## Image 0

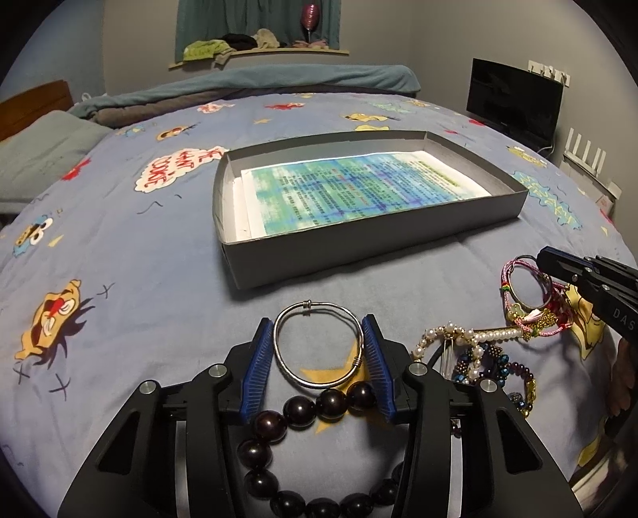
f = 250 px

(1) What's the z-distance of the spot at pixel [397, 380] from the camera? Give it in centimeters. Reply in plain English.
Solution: Depth: 7 cm.
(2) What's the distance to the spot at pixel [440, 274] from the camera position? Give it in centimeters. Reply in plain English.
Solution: It's roughly 15 cm from the lens.
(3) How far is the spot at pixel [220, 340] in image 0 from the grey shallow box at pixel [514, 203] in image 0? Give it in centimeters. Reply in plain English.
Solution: 29 cm
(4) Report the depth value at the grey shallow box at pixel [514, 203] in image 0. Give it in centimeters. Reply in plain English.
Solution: Approximately 19 cm.
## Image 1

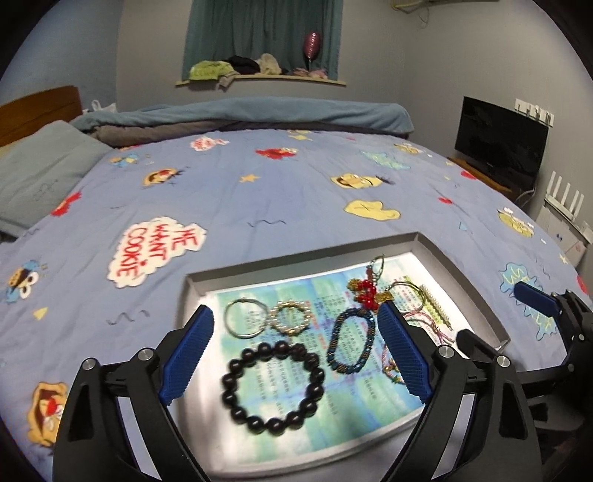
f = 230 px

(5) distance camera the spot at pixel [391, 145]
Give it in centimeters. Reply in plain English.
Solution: Depth: 84 cm.
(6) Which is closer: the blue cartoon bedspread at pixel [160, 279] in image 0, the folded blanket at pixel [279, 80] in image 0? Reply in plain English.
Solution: The blue cartoon bedspread is nearer the lens.
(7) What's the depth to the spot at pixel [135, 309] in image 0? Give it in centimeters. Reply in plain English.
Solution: 13 cm from the camera.
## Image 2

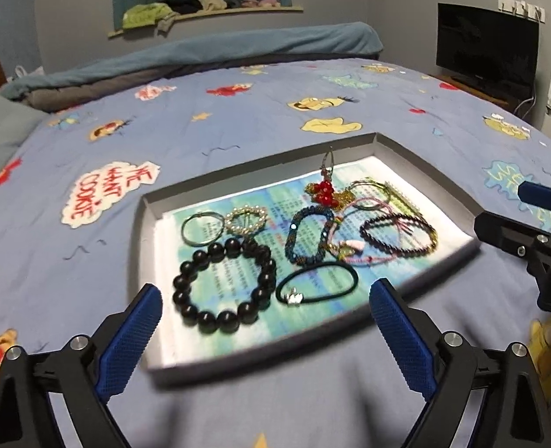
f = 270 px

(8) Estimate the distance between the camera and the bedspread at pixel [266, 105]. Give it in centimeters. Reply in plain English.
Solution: The bedspread at pixel [266, 105] sits about 53 cm away.
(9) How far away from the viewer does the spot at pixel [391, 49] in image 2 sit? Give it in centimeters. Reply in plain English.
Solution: Somewhere near 176 cm.
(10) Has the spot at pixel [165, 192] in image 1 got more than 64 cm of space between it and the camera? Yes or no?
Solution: No.
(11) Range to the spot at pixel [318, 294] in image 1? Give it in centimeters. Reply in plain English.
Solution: Approximately 24 cm.
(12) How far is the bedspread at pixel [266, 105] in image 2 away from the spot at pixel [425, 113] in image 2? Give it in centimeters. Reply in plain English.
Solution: ~34 cm
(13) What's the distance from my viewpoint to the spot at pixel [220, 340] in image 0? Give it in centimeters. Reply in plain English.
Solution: Estimated at 12 cm.
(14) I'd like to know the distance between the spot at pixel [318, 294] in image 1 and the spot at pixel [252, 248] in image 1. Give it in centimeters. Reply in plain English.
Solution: 11 cm
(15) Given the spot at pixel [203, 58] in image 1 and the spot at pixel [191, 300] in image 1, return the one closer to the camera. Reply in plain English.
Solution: Looks like the spot at pixel [191, 300] in image 1.
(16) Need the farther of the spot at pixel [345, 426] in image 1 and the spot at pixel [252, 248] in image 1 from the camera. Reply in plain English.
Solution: The spot at pixel [252, 248] in image 1 is deeper.
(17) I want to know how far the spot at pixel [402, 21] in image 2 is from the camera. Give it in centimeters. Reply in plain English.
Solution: That's 148 cm.
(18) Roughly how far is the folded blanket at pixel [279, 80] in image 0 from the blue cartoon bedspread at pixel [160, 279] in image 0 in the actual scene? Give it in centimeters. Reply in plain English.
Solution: 112 cm or so.
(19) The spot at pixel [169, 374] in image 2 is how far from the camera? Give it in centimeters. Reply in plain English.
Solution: 13 cm.
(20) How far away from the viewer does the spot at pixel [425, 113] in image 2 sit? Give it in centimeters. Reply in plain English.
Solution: Roughly 47 cm from the viewpoint.
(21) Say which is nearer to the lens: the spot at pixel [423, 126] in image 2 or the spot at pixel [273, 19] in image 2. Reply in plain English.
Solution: The closer one is the spot at pixel [423, 126] in image 2.
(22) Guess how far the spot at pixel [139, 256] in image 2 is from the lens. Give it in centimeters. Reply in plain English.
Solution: I'd say 21 cm.
